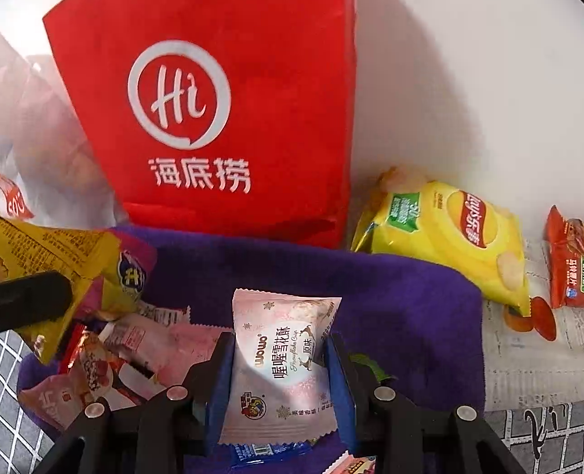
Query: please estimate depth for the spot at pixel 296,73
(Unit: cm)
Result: 13.5 cm
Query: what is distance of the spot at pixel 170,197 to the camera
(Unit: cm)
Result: 23.4 cm
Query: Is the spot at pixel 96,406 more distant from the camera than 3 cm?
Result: Yes
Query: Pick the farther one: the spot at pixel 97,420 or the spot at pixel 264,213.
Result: The spot at pixel 264,213
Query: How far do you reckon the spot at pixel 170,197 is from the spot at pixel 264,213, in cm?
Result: 9.1 cm
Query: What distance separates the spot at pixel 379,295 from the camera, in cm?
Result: 20.6 cm
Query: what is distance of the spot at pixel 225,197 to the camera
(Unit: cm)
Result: 21.6 cm
